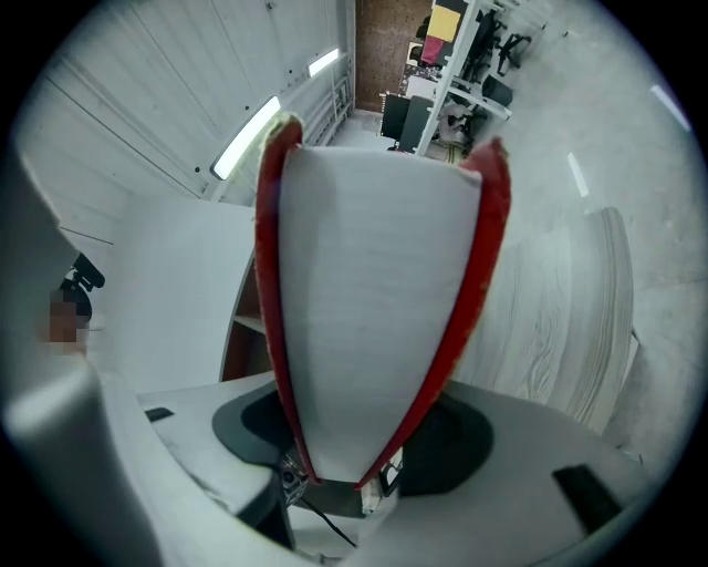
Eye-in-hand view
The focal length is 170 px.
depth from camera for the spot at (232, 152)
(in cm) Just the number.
109
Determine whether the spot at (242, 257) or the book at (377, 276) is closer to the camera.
book at (377, 276)
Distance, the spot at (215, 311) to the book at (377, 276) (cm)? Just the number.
65
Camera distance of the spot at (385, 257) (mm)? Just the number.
48
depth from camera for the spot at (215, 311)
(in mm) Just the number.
470
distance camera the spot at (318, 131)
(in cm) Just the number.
257
